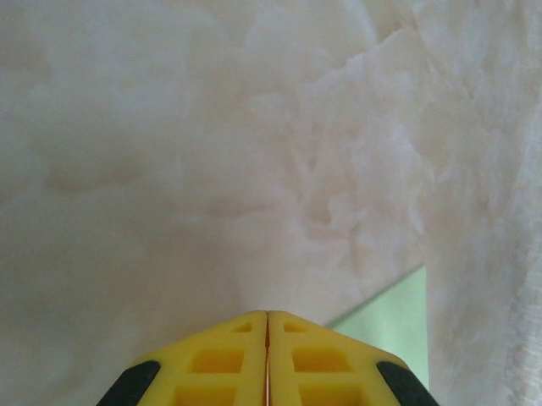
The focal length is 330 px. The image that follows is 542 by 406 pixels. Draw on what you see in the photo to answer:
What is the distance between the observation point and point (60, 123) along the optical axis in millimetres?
68

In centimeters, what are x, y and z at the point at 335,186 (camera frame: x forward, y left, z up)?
(12.2, -2.6, 0.7)

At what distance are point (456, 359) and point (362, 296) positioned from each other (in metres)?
0.117

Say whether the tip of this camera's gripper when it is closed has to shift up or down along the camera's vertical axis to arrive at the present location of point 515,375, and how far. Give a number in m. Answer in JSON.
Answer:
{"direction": "down", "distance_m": 0.113}

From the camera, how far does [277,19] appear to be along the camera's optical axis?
10.0 centimetres

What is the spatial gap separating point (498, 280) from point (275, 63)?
0.238 m

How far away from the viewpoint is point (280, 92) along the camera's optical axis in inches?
4.04

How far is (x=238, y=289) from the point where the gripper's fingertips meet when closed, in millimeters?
14

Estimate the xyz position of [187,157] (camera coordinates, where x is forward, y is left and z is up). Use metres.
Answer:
(0.086, 0.020, 0.012)

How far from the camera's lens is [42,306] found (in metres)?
0.069

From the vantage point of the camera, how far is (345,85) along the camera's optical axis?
0.121m

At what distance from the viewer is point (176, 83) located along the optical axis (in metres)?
0.082

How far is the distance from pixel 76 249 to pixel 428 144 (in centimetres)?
15.5

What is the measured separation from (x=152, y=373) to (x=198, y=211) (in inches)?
1.61

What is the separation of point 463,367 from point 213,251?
0.207m

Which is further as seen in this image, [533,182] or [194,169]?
[533,182]

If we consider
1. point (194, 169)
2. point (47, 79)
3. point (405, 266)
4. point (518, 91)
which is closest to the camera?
point (47, 79)

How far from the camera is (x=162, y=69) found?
80 mm

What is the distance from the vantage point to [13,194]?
0.064 meters

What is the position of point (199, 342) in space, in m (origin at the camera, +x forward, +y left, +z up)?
(0.072, 0.014, -0.030)

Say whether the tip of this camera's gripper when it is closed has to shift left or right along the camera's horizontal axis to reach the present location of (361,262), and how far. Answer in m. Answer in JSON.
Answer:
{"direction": "right", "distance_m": 0.038}

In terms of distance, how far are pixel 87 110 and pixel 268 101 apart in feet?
0.163

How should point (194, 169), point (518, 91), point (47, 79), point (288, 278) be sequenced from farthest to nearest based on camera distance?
point (518, 91) → point (288, 278) → point (194, 169) → point (47, 79)

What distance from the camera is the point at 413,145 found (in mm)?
153

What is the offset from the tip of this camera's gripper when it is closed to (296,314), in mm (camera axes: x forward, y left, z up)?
(21, -10, -3)

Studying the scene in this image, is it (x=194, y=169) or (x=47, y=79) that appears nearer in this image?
(x=47, y=79)

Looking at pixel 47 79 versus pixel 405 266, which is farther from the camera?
pixel 405 266
